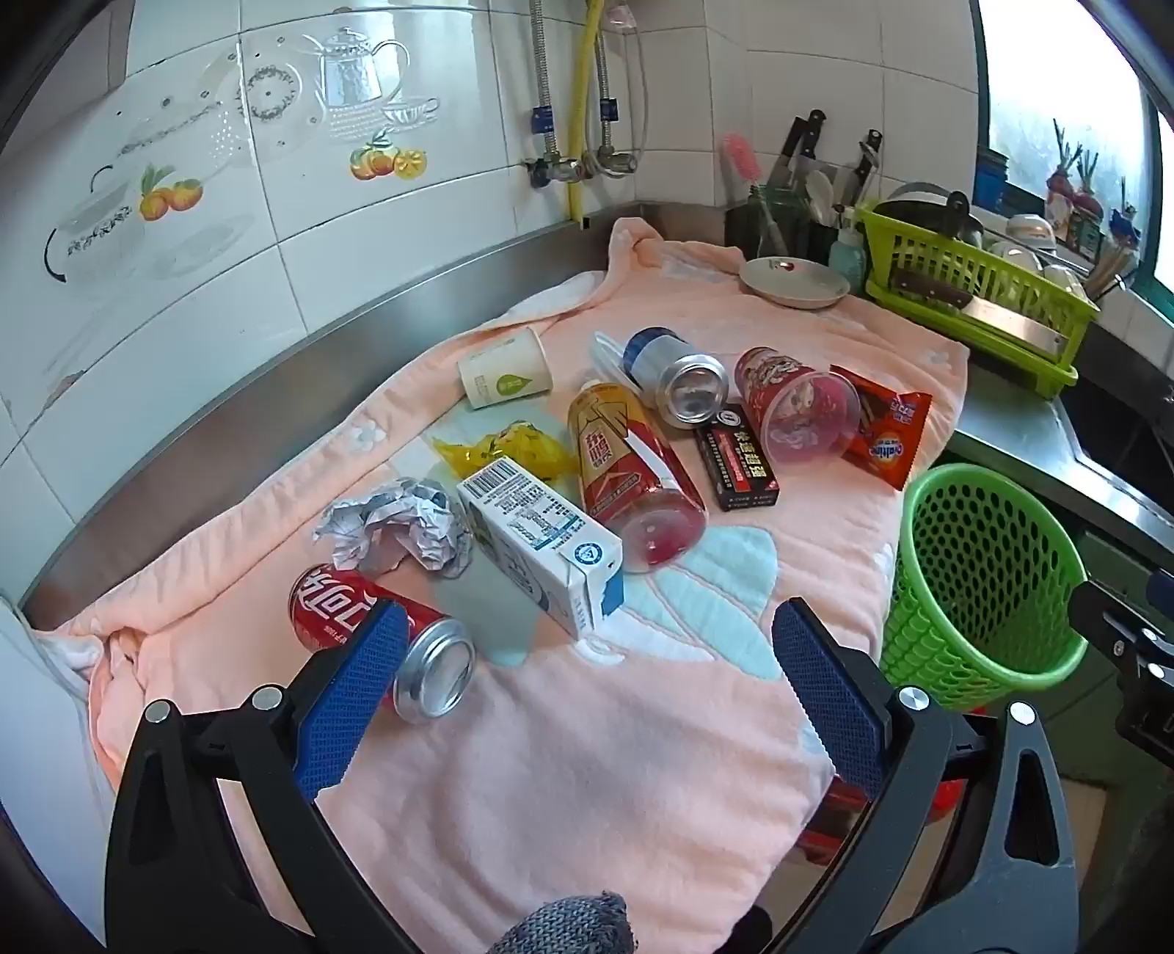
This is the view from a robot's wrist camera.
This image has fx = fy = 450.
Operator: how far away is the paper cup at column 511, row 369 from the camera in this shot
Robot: The camera is separated from the paper cup at column 511, row 369 by 422 millimetres.
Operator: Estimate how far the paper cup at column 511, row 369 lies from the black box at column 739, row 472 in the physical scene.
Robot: The actual distance between the black box at column 739, row 472 and the paper cup at column 511, row 369 is close to 232 millimetres.
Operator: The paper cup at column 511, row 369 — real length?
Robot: Measured end to end, the paper cup at column 511, row 369 is approximately 83 millimetres.
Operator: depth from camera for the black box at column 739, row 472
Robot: The black box at column 739, row 472 is at a depth of 330 millimetres.
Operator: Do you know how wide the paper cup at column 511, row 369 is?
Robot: The real-world width of the paper cup at column 511, row 369 is close to 57 millimetres.
